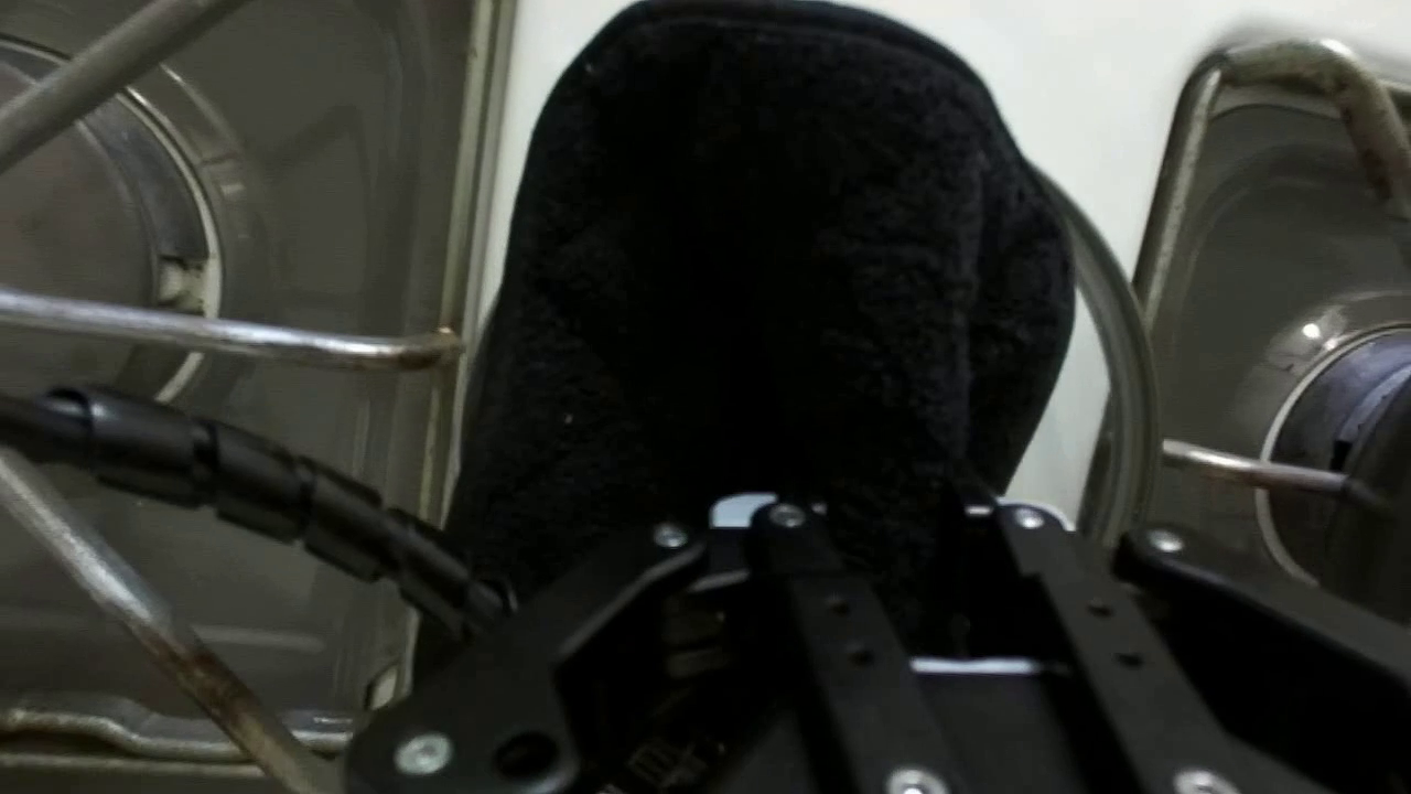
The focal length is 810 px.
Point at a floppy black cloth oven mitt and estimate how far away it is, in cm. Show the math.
Position in the image: (781, 326)
Endpoints: (505, 271), (1059, 364)
Span in pixels = √((1059 - 505)² + (364 - 271)²) = 562 px
Actual span ≈ 10.5 cm
Depth = focal length × actual span / span in pixels = 810 × 10.5 / 562 = 15.1 cm
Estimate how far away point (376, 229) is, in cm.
20.3
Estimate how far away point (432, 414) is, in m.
0.21
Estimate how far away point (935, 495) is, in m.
0.14
